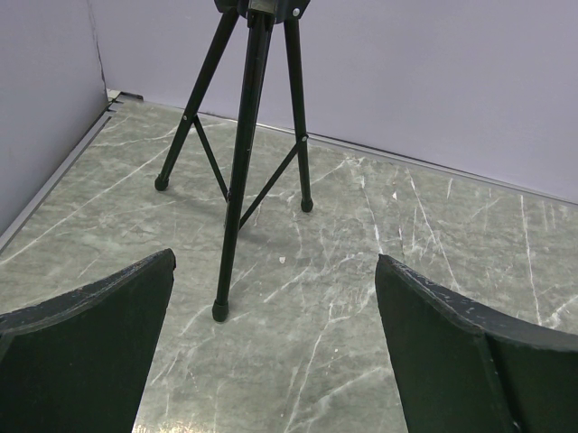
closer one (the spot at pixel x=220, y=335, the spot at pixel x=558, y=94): The spot at pixel x=220, y=335
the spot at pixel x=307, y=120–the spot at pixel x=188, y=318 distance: 442 mm
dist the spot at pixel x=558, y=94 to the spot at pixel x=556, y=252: 267 mm
